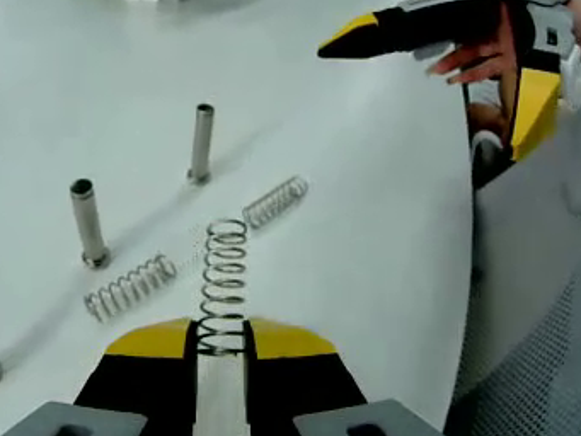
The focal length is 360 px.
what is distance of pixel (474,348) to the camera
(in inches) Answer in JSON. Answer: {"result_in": 9}
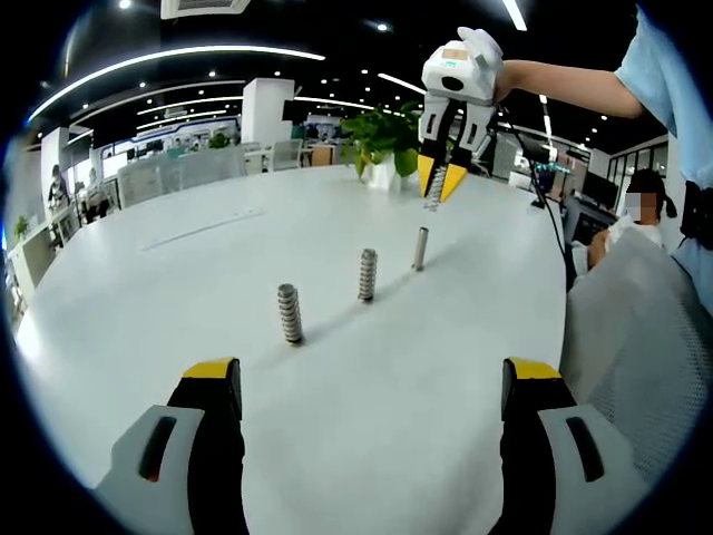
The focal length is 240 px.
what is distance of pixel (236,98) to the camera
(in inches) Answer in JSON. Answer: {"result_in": 171}
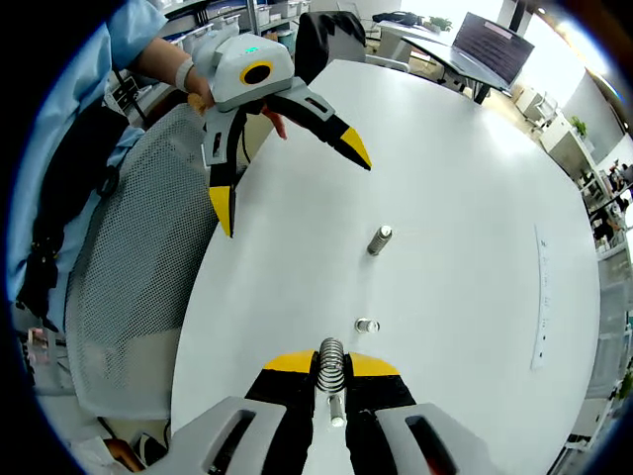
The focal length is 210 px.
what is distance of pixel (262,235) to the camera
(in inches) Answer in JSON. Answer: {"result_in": 10}
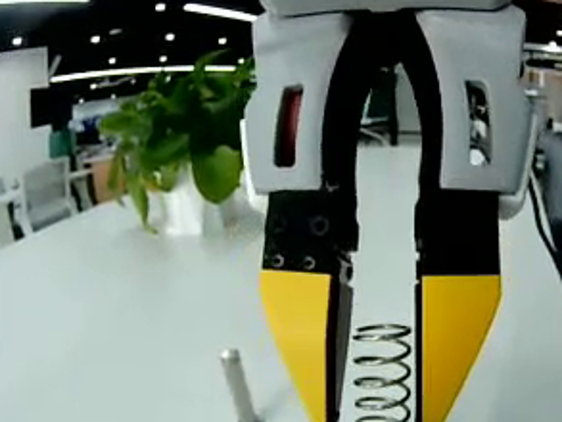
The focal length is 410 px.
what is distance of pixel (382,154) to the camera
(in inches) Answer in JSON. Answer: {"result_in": 59}
